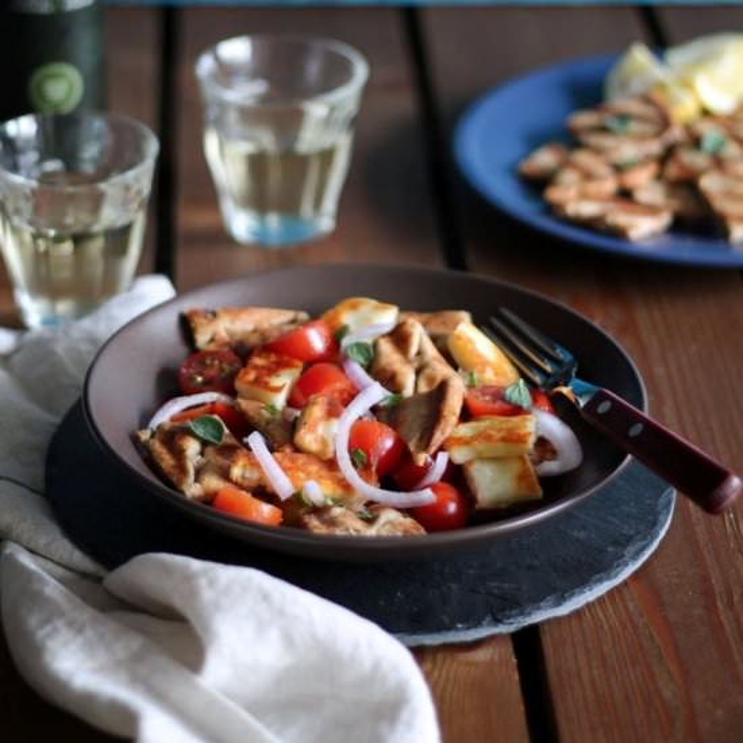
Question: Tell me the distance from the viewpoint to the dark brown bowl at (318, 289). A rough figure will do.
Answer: 103 cm.

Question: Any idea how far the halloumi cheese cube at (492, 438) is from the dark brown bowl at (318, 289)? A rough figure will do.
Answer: 16 cm.

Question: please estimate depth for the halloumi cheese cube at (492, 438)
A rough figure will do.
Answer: 90 cm.

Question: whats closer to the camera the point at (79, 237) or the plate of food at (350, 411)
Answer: The plate of food at (350, 411).

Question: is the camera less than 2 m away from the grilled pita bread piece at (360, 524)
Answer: Yes.

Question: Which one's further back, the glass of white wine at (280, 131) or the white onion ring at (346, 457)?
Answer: The glass of white wine.

